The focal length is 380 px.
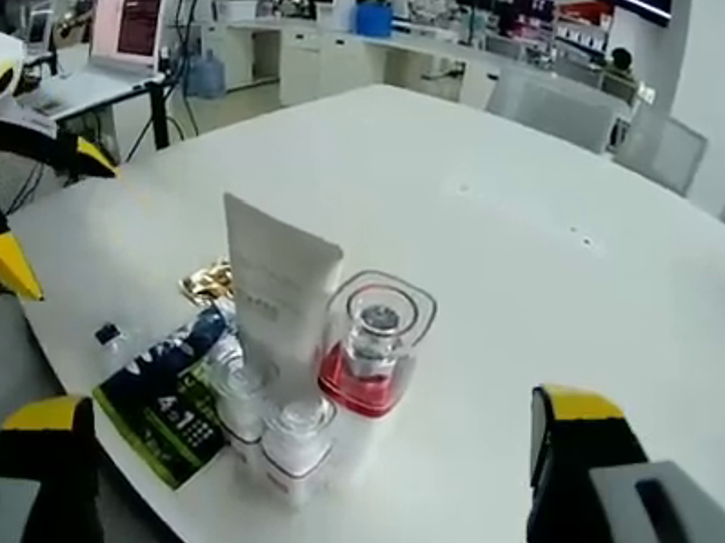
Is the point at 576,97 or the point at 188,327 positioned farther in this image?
the point at 576,97

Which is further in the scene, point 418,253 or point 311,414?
point 418,253

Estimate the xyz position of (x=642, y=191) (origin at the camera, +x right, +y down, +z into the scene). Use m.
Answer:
(0.712, -0.172, 0.760)

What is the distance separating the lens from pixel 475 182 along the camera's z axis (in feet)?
2.07

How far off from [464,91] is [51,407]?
247.7 cm

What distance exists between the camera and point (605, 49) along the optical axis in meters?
3.59

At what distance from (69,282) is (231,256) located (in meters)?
0.31

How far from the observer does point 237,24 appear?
280.4cm

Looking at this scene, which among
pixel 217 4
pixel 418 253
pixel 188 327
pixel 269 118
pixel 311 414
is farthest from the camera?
pixel 217 4

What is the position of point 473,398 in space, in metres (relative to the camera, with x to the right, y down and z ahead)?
(0.096, 0.109, 0.305)

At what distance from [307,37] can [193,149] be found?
2512 mm

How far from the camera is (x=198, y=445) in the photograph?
23.5cm

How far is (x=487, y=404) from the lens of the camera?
30.2 centimetres

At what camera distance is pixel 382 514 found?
0.726 ft

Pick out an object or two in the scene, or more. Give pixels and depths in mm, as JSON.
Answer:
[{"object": "tall white squeeze tube", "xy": [278, 287], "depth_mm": 155}, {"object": "white oval tabletop", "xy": [555, 267], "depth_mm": 466}]

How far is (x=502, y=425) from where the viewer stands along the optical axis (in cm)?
28.5

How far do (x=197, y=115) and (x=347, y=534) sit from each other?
3.18 meters

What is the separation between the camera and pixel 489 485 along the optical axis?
243mm
